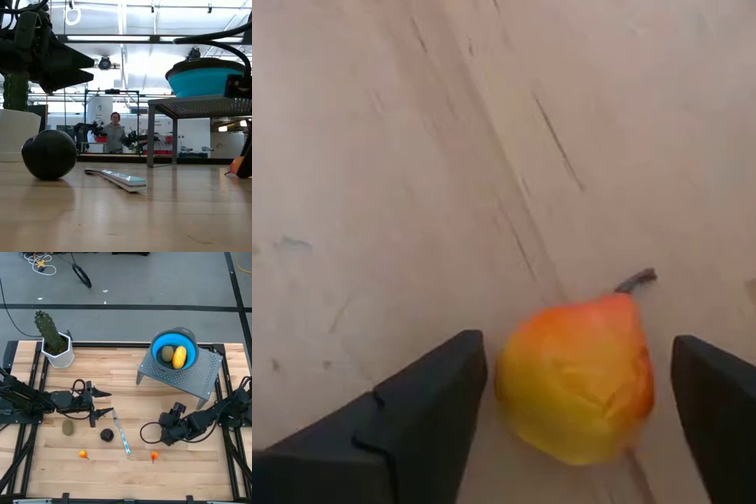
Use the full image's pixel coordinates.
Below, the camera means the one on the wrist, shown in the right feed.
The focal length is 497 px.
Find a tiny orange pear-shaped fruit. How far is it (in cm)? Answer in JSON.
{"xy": [575, 380], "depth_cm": 8.6}
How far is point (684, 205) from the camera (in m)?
0.126
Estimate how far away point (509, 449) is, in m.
0.105
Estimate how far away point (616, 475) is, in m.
0.109
